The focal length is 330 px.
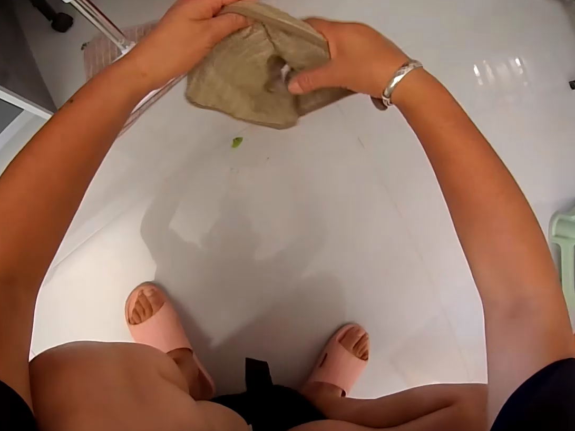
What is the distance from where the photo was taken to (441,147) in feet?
0.800

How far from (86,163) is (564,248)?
1.063 meters

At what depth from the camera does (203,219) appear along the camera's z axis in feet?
4.050

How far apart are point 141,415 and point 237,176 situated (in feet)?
2.997

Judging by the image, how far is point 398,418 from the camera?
1.039 ft

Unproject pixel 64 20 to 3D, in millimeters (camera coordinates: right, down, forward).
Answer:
(-443, -414, 456)

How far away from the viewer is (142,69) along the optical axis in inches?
8.88

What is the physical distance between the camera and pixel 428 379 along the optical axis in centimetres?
130.5

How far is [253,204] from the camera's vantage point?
1.049 meters

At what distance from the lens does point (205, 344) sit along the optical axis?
1.757 feet

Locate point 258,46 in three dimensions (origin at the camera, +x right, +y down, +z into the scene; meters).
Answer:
(-0.028, -0.172, 0.298)

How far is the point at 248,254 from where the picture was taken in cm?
119.6

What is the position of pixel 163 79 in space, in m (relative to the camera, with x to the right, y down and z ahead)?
(-0.101, -0.115, 0.241)

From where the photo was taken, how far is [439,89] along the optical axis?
0.807ft

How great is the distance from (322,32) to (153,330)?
49.5 cm
